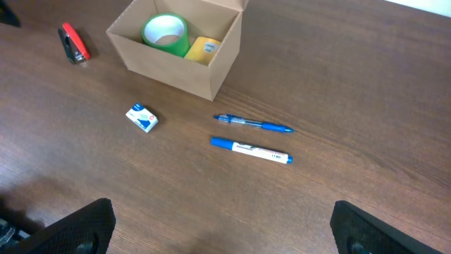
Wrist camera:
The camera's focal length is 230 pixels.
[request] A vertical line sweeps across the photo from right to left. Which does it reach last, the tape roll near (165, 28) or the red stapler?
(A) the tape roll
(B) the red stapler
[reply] B
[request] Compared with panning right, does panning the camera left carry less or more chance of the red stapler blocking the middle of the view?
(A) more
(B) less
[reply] A
